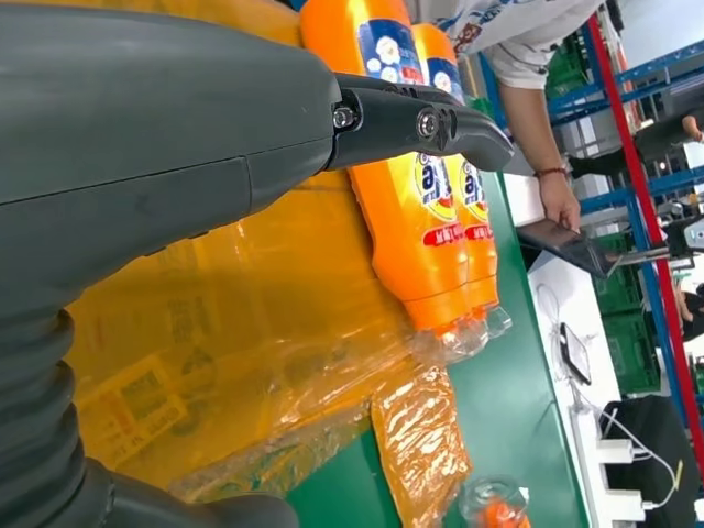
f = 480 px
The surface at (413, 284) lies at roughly 366 millimeters from the camera.
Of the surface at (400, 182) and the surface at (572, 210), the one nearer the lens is the surface at (400, 182).
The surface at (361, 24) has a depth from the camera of 339 millimeters.
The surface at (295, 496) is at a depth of 285 millimeters.
